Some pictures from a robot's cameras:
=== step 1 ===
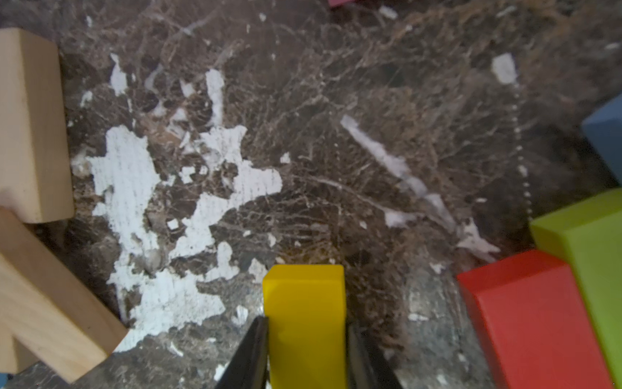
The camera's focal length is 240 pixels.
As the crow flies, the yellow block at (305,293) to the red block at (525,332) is 7 cm.
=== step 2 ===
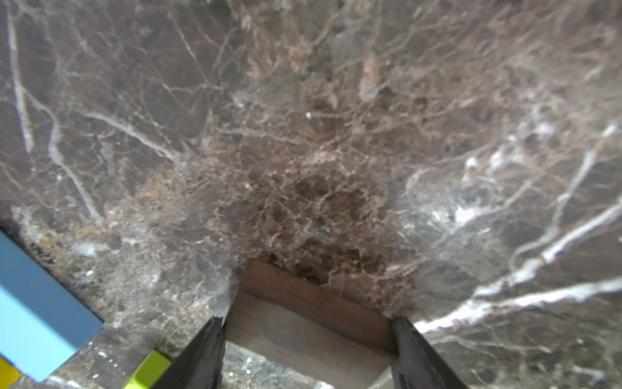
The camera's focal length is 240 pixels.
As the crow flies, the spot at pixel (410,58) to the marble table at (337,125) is 3 cm.
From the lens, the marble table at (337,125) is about 8 cm away.
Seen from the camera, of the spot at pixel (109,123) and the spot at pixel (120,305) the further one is the spot at pixel (120,305).
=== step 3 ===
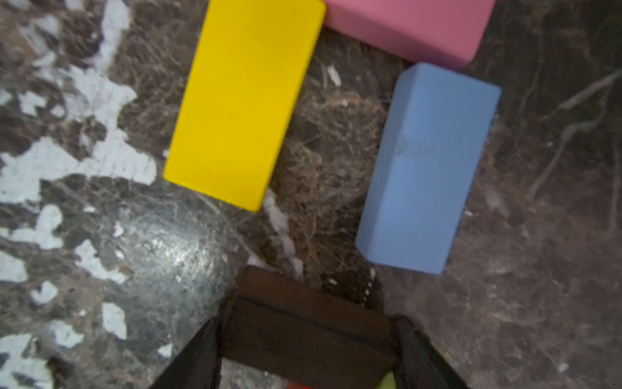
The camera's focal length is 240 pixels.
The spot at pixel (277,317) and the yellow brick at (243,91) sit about 7 cm from each other.
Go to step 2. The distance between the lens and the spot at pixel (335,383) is 10 cm.
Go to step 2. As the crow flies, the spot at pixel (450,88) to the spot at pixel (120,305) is 15 cm.
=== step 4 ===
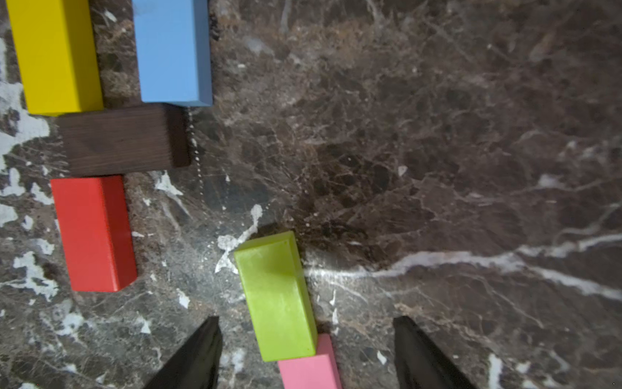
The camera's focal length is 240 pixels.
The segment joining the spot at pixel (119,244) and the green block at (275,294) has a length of 9 cm.
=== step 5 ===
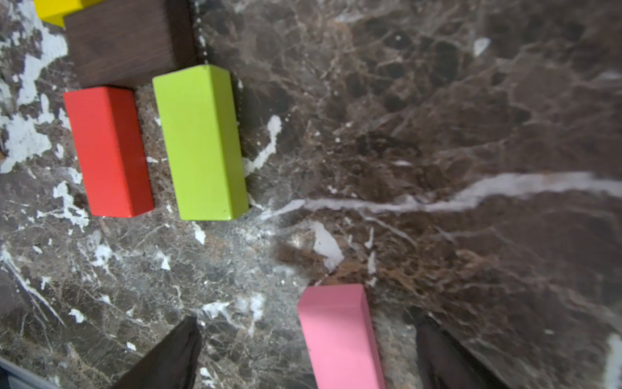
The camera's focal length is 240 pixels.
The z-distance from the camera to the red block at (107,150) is 12 cm.
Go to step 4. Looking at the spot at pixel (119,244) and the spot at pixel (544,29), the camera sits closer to the spot at pixel (544,29).
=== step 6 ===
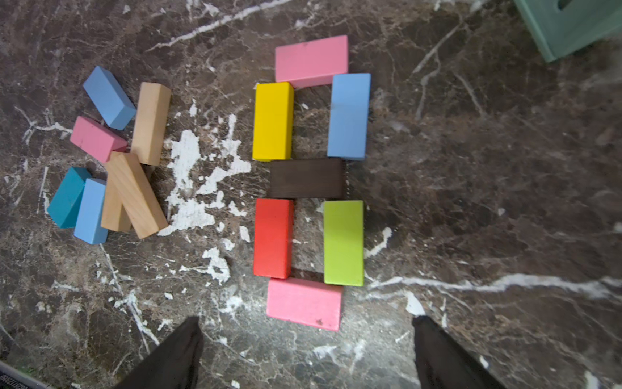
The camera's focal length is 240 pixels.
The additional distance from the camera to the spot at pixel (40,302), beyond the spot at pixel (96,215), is 4 cm.
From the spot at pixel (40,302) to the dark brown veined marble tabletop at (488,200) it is 48 cm.
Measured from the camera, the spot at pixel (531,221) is 17 cm away.
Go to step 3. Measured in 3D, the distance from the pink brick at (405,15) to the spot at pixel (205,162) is 7 cm.
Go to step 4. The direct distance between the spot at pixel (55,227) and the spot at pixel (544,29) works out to 28 cm.
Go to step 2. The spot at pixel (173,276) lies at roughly 10 cm from the camera.
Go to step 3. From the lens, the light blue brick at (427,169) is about 8 cm away.
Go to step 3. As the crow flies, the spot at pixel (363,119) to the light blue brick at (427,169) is 3 cm.
